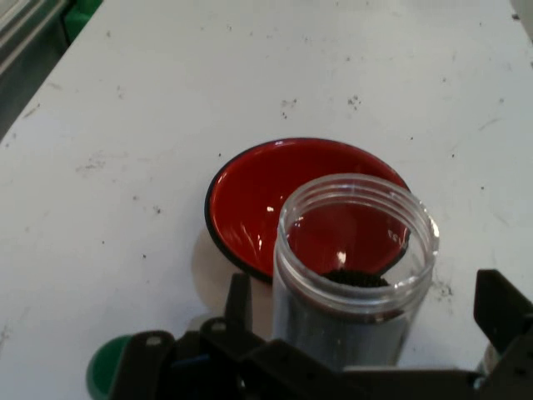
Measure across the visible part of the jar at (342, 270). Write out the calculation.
Real size ≈ 6.2 cm
Edges: (274, 257), (428, 288)
Size in pixels = √((428 - 274)² + (288 - 257)²) = 157 px
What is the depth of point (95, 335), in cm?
36.5
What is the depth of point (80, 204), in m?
0.456
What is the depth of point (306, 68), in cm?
62.1
